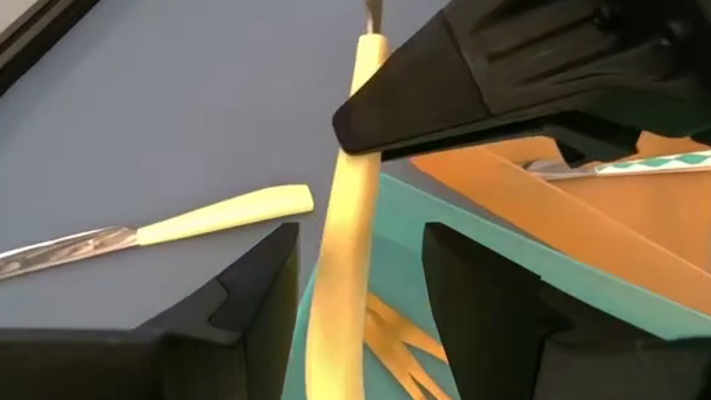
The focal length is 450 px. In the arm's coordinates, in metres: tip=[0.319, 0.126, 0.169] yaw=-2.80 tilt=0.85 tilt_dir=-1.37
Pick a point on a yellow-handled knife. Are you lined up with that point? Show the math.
Yellow-handled knife: at (343, 227)
Going straight down, the gripper lands at: (354, 248)
Offset right in the picture ≈ -0.003 m
Offset up in the picture ≈ 0.005 m
Picture right, in the arm's axes = (cos(yaw), sin(yaw)) = (cos(-2.80), sin(-2.80)) = (-0.942, -0.335)
Picture up, in the arm's axes = (-sin(yaw), cos(yaw)) = (0.335, -0.942)
Move = offset right × picture right + offset up × picture up = -0.003 × (-0.942, -0.335) + 0.005 × (0.335, -0.942) = (0.005, -0.004) m
New position = tip + move = (0.319, 0.126) + (0.005, -0.004) = (0.324, 0.122) m
Length of the move = √(0.005² + (-0.004)²) = 0.006 m
Lined up (within 0.02 m)? 0.006 < 0.02, so yes
